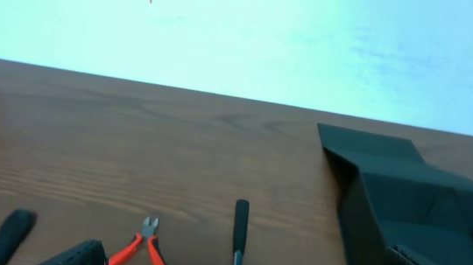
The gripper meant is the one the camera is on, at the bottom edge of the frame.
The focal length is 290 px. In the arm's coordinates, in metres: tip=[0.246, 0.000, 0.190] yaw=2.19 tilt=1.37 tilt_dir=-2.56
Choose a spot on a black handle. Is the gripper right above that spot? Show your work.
Black handle: pixel (18, 223)
Where the gripper would land: below the picture
Gap right in the picture ≈ -0.208 m
Gap up in the picture ≈ 0.135 m
Picture right, in the arm's axes = (cos(yaw), sin(yaw)) = (cos(2.19), sin(2.19)) = (-0.580, 0.814)
Picture up, in the arm's axes = (-sin(yaw), cos(yaw)) = (-0.814, -0.580)
Move = gap right × picture right + gap up × picture up = -0.208 × (-0.580, 0.814) + 0.135 × (-0.814, -0.580) = (0.011, -0.248) m
Target = tip + move = (0.246, 0.000) + (0.011, -0.248) = (0.257, -0.248) m
Length of the move = √(0.011² + (-0.248)²) = 0.248 m
Lined up (within 0.02 m)? 0.248 ≥ 0.02, so no
